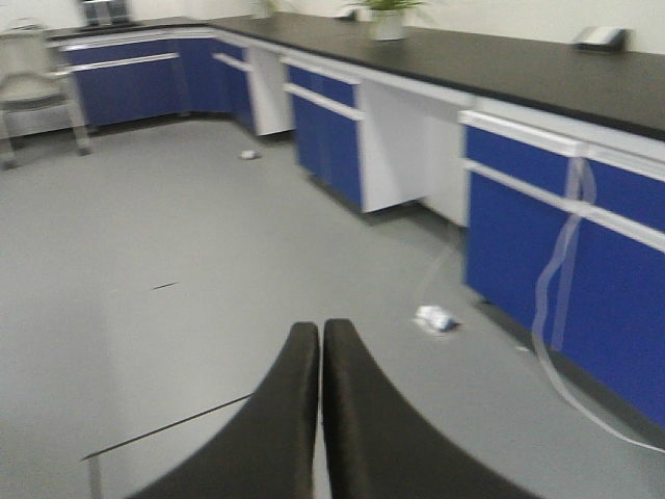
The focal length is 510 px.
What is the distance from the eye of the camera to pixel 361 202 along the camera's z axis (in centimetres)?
231.5

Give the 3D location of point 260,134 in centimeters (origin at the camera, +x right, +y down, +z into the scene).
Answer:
(-40.6, -63.0, 352.9)

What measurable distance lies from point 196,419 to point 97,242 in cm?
131.3

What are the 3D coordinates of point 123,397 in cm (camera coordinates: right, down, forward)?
(-56.4, 49.5, 148.0)

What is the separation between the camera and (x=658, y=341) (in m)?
1.066

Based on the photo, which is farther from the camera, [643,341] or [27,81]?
[27,81]

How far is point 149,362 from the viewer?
1.605 metres

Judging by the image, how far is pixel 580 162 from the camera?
111.6 centimetres

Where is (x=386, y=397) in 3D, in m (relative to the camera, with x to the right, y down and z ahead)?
(0.011, 0.028, 0.082)

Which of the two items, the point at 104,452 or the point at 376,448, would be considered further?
the point at 104,452

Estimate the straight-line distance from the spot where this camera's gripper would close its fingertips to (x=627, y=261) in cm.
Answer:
115.7

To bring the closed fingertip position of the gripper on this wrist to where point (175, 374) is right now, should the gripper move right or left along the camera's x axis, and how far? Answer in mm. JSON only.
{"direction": "left", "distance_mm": 434}

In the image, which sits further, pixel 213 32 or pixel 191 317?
pixel 213 32

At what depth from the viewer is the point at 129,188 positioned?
9.798 feet

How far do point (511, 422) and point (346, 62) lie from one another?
1.415 metres

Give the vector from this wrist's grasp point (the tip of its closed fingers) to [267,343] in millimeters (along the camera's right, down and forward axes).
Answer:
(-165, 348, 1516)

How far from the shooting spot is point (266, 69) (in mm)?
3336

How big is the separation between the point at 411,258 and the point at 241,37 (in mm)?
2017

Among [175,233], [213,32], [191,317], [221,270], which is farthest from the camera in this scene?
[213,32]

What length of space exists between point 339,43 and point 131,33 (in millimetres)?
2155

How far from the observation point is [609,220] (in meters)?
1.092

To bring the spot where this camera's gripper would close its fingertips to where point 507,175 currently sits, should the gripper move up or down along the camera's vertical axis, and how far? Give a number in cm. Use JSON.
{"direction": "up", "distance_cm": 16.1}

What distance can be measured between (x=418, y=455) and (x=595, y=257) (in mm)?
1243

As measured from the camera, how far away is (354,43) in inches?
92.74

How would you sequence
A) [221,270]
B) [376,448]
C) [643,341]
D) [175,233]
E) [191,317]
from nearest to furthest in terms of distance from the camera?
1. [376,448]
2. [643,341]
3. [191,317]
4. [221,270]
5. [175,233]

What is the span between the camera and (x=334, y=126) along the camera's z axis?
2.328 m

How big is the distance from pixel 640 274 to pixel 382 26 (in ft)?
5.161
